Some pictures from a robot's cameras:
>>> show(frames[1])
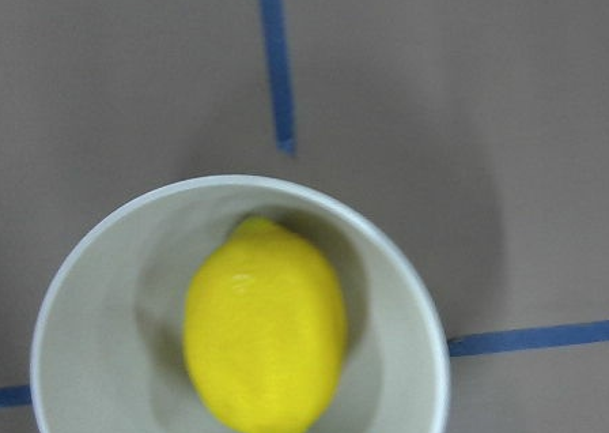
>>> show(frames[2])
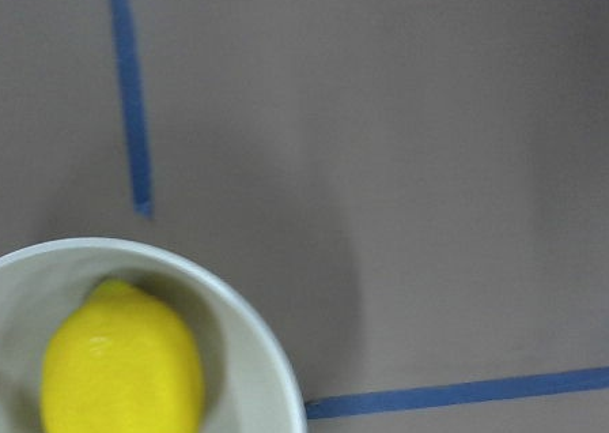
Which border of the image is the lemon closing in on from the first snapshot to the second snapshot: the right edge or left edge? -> left edge
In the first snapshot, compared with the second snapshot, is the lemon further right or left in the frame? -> right
